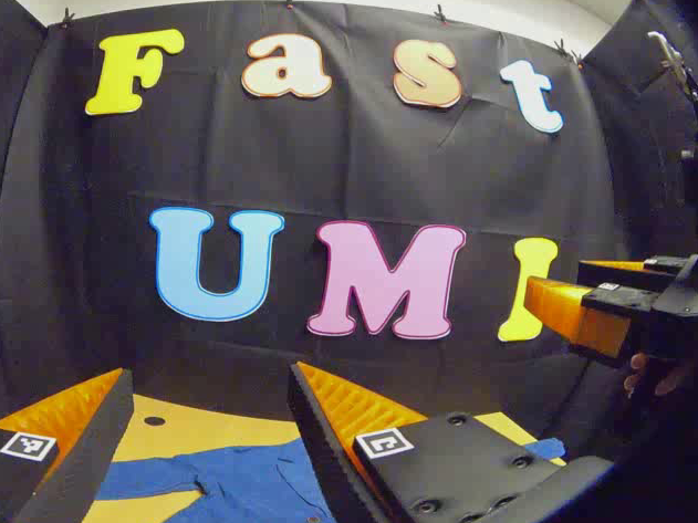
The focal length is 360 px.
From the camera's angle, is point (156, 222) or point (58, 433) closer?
point (58, 433)

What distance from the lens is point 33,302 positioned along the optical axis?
688mm

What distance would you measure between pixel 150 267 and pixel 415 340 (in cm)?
71.4

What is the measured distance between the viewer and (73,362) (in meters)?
0.800

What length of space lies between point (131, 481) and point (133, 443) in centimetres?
18.1

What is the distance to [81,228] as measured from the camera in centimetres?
77.4

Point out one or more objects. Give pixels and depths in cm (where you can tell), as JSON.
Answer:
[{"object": "blue buttoned garment", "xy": [229, 512]}, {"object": "black cloth wall", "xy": [340, 165], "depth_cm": 82.7}, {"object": "yellow table", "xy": [207, 430], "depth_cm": 73.9}]

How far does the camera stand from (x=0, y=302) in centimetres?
60.3

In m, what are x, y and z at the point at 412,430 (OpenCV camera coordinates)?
(0.024, 0.057, 0.096)

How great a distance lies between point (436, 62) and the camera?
32.85 inches

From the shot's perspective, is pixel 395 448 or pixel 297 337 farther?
pixel 297 337

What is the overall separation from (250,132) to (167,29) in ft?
1.578

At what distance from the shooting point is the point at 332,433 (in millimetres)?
104

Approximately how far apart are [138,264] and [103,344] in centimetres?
33.1

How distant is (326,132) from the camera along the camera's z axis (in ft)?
2.671

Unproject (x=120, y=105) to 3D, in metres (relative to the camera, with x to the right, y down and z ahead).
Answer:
(-0.586, -0.482, 0.713)

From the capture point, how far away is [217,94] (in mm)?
772
